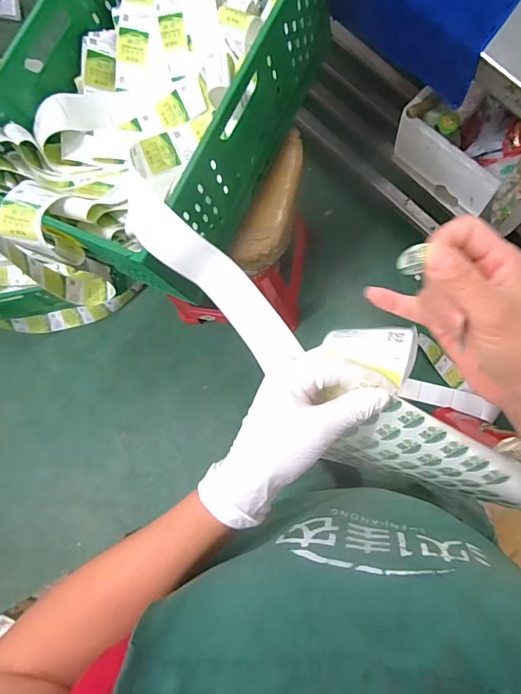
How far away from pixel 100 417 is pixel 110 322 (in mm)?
334

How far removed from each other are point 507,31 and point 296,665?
0.826 meters

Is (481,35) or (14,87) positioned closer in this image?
(481,35)

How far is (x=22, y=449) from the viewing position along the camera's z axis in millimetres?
1692

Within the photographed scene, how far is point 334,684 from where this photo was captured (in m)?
0.200

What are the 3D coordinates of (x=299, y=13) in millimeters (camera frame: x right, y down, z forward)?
(69, -551, 733)

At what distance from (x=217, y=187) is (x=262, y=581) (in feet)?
2.054

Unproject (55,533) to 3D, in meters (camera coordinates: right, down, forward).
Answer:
(-0.728, 0.677, 1.735)

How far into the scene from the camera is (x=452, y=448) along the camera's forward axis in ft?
1.035

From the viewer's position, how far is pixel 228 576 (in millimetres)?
283

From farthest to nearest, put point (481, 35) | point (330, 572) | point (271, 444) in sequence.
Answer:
point (481, 35) → point (271, 444) → point (330, 572)

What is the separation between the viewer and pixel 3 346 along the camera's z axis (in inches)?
69.00

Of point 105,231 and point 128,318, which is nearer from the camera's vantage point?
point 105,231

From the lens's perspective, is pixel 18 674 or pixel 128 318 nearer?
pixel 18 674

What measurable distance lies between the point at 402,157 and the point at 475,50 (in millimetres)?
603

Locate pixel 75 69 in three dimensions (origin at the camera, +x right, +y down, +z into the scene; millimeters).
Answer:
(-339, -523, 891)

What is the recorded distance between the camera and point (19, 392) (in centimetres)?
171.0

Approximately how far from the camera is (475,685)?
0.619 feet

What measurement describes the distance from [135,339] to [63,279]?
23.82 inches

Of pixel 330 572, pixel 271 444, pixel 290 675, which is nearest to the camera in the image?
pixel 290 675

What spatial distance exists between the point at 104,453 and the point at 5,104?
1.178 meters

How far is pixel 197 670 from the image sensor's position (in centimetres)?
21.8

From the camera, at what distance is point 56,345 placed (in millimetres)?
1692
